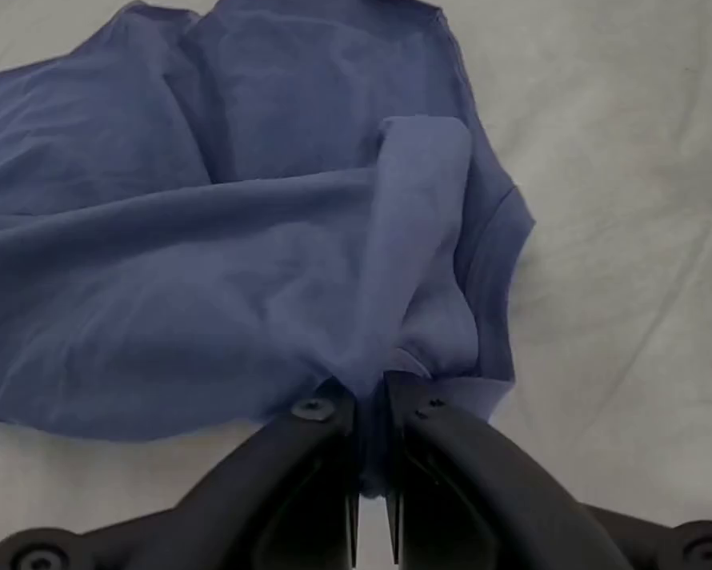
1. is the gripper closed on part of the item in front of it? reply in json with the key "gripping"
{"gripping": true}
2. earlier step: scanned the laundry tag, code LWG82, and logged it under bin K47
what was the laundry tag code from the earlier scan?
LWG82
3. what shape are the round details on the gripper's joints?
small circles
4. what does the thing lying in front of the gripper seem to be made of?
soft fabric
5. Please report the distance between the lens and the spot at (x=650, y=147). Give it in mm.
Its depth is about 199 mm.
